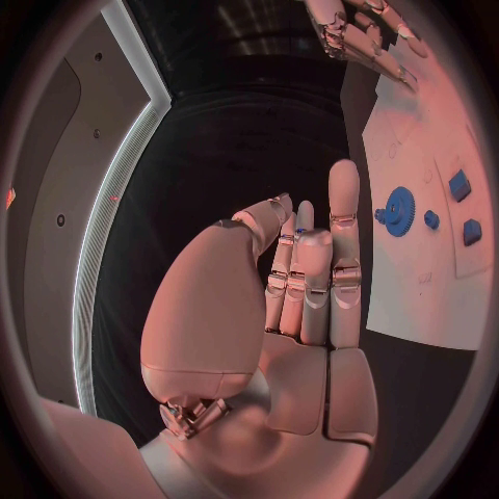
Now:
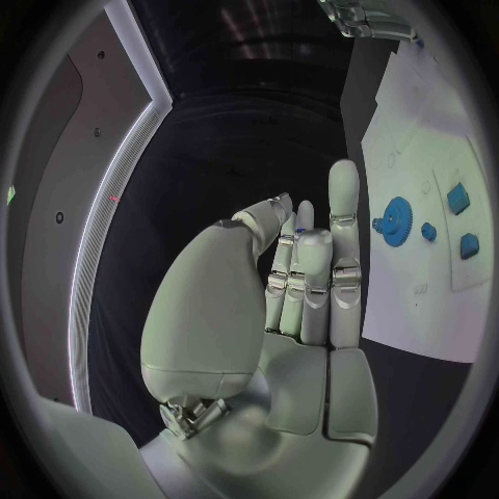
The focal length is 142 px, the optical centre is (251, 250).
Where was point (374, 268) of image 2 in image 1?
[378, 259]
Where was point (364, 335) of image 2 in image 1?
[368, 327]
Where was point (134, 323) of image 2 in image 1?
[138, 323]
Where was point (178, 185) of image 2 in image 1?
[178, 183]
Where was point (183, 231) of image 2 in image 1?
[185, 228]
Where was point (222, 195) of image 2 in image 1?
[223, 191]
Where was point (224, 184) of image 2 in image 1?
[224, 180]
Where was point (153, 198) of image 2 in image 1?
[154, 196]
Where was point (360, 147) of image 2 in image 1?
[361, 139]
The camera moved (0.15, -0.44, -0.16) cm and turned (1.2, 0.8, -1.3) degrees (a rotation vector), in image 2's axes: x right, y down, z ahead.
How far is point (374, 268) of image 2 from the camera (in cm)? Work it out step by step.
In image 1: (378, 259)
Lens distortion: too large to triangulate
Depth ≈ 21.9 cm
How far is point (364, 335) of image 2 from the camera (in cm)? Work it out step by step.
In image 1: (368, 327)
Lens distortion: too large to triangulate
Depth ≈ 20.2 cm
